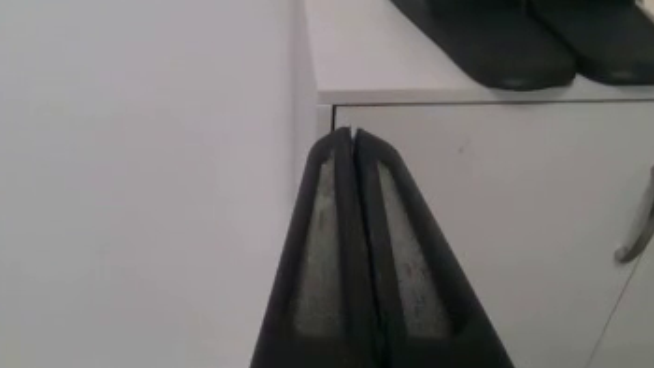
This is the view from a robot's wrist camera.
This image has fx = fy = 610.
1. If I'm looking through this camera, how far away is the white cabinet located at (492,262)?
Roughly 38.9 cm
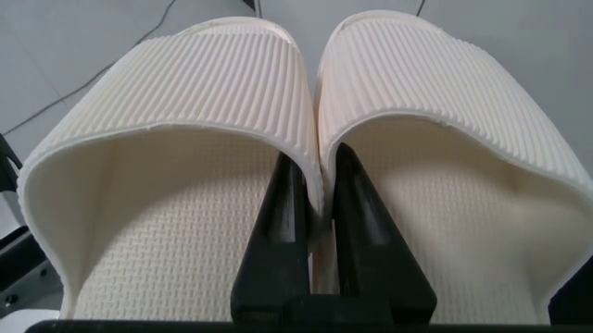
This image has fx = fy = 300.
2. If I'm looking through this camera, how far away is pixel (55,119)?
Roughly 86.1 cm
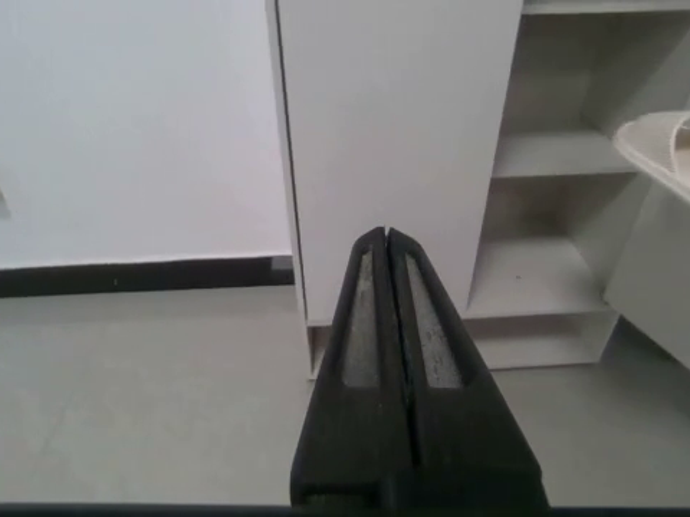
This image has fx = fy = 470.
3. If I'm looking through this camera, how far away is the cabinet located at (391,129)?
Roughly 44.3 cm
